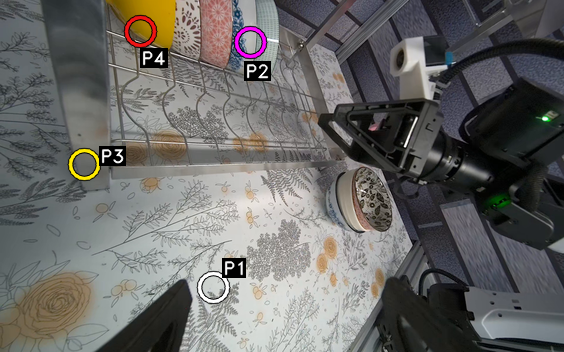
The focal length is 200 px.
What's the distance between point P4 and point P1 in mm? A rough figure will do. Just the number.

290

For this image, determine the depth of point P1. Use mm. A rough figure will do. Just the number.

242

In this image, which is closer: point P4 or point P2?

point P4

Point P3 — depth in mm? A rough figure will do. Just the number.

151

